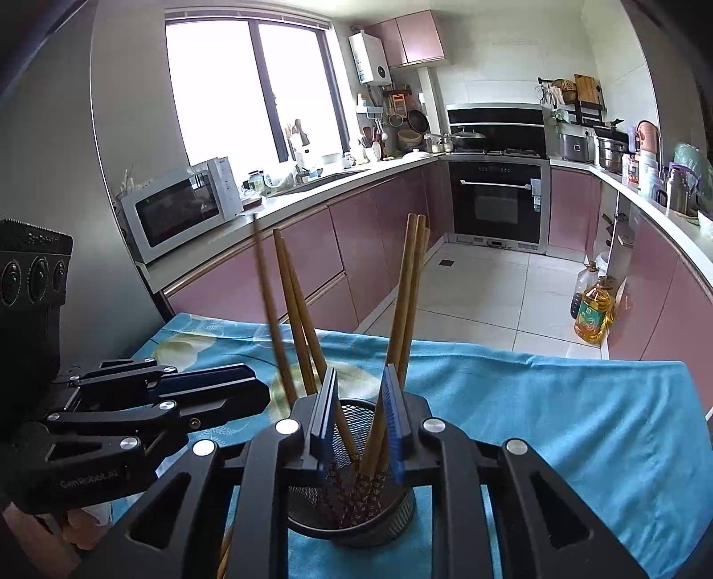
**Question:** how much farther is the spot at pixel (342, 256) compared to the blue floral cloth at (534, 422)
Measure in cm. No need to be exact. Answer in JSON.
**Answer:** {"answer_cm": 102}

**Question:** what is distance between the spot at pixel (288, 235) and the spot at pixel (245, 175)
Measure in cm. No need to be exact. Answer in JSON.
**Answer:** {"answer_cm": 85}

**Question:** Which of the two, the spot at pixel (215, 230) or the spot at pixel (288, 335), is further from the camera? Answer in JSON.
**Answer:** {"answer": "spot at pixel (215, 230)"}

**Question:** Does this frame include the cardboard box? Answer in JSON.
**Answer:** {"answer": false}

